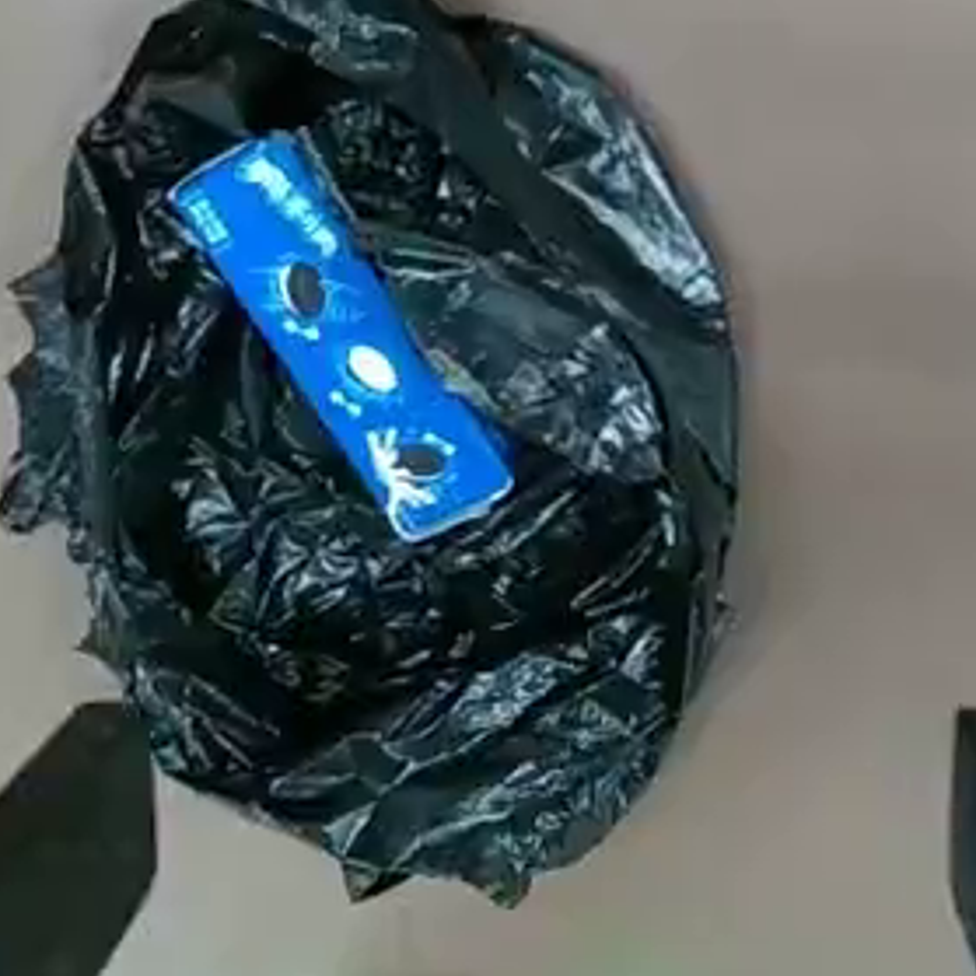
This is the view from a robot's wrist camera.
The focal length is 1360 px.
Let me know whether the black bag exceeds 20cm in width. (yes/no)
Yes.
Give me the depth of the black bag.
Approximately 60.4cm.
